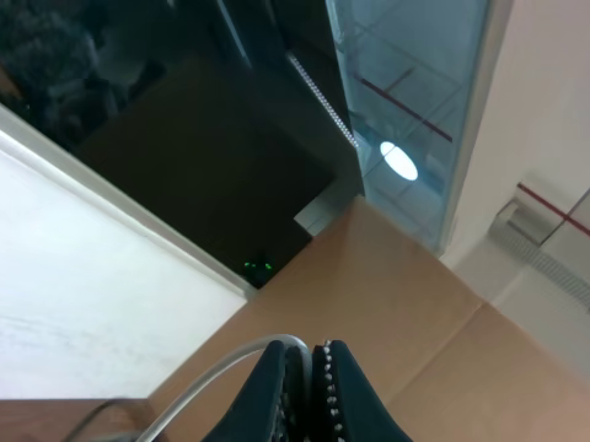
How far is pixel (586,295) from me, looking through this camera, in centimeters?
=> Approximately 279.8cm.
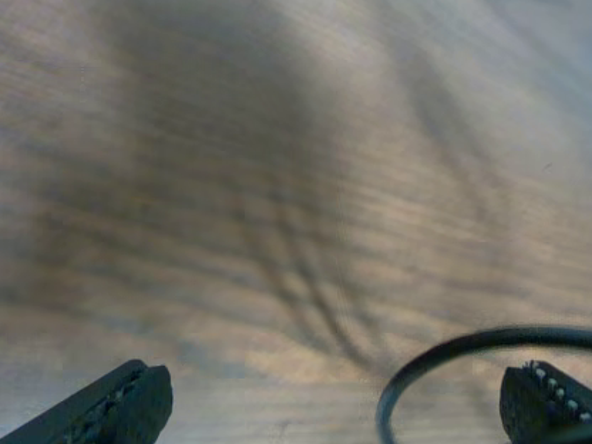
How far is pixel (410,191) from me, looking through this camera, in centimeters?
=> Approximately 23.7cm.
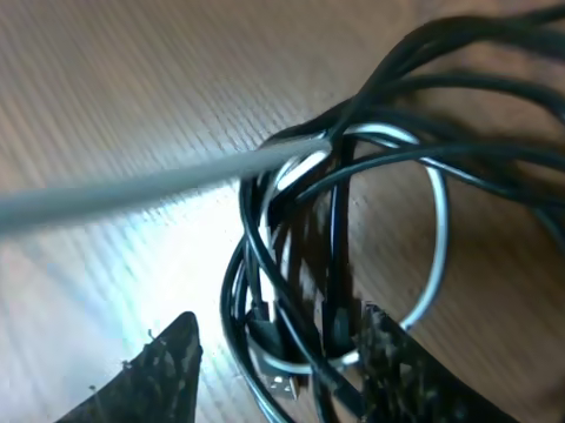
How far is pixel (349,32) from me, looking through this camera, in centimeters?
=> Approximately 13.5cm.
